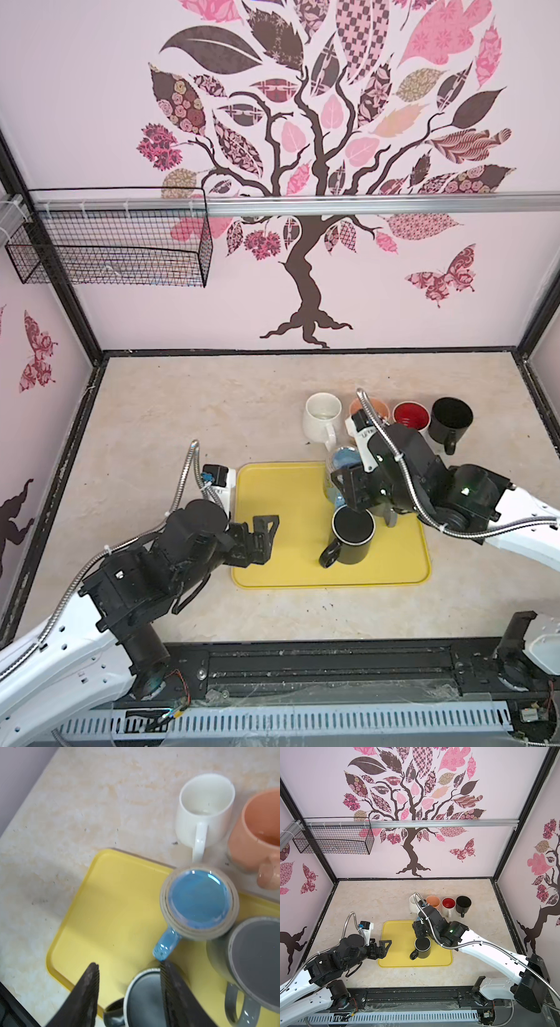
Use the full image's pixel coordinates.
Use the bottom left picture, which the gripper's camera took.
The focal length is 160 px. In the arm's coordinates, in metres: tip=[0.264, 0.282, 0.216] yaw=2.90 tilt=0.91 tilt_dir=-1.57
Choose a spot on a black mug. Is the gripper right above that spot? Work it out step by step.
Black mug: at (144, 1001)
Going straight down, the gripper lands at: (154, 960)
Offset right in the image ≈ -0.014 m
Offset up in the image ≈ -0.039 m
Image right, in the arm's axes = (cos(yaw), sin(yaw)) = (cos(2.90), sin(2.90)) = (-0.971, 0.239)
Image up, in the arm's axes = (-sin(yaw), cos(yaw)) = (-0.239, -0.971)
Move = offset right × image right + offset up × image up = -0.014 × (-0.971, 0.239) + (-0.039) × (-0.239, -0.971) = (0.023, 0.035) m
New position = tip + move = (0.264, 0.282) + (0.023, 0.035) = (0.287, 0.317) m
Length of the move = √(0.023² + 0.035²) = 0.042 m
Lined up (within 0.02 m)? 0.042 ≥ 0.02, so no
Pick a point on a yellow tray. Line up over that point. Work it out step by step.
Yellow tray: at (105, 896)
Going straight down, the gripper lands at: (154, 960)
Offset right in the image ≈ -0.109 m
Offset up in the image ≈ 0.110 m
Image right, in the arm's axes = (cos(yaw), sin(yaw)) = (cos(2.90), sin(2.90)) = (-0.971, 0.239)
Image up, in the arm's axes = (-sin(yaw), cos(yaw)) = (-0.239, -0.971)
Move = offset right × image right + offset up × image up = -0.109 × (-0.971, 0.239) + 0.110 × (-0.239, -0.971) = (0.080, -0.133) m
New position = tip + move = (0.264, 0.282) + (0.080, -0.133) = (0.344, 0.149) m
Length of the move = √(0.080² + (-0.133)²) = 0.155 m
Lined up to begin with (within 0.02 m)? 0.155 ≥ 0.02, so no
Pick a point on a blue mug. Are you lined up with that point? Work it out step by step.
Blue mug: at (198, 902)
Going straight down, the gripper lands at: (154, 960)
Offset right in the image ≈ 0.057 m
Offset up in the image ≈ 0.056 m
Image right, in the arm's axes = (cos(yaw), sin(yaw)) = (cos(2.90), sin(2.90)) = (-0.971, 0.239)
Image up, in the arm's axes = (-sin(yaw), cos(yaw)) = (-0.239, -0.971)
Move = offset right × image right + offset up × image up = 0.057 × (-0.971, 0.239) + 0.056 × (-0.239, -0.971) = (-0.069, -0.041) m
New position = tip + move = (0.264, 0.282) + (-0.069, -0.041) = (0.195, 0.241) m
Length of the move = √((-0.069)² + (-0.041)²) = 0.080 m
Lined up (within 0.02 m)? 0.080 ≥ 0.02, so no
